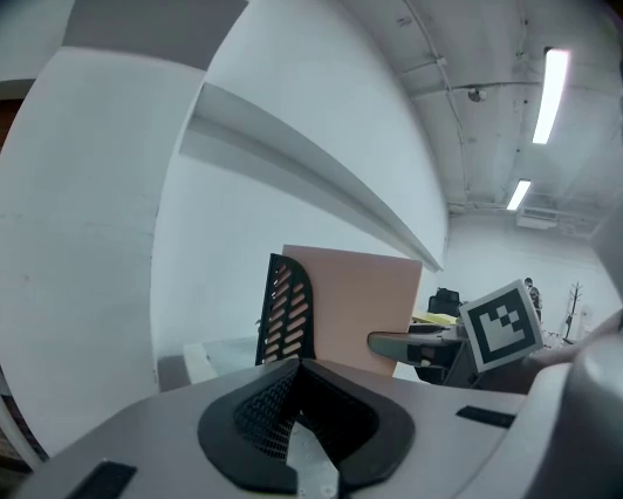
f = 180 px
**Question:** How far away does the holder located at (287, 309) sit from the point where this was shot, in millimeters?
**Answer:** ~306mm

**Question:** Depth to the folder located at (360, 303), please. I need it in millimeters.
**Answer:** ~245mm

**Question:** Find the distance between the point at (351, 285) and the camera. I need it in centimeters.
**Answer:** ~25.8cm

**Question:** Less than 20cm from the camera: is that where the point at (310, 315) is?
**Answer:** nope

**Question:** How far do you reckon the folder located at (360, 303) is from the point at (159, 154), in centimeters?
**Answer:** ~46.2cm

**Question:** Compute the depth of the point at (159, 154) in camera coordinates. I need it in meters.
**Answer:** ~0.265m

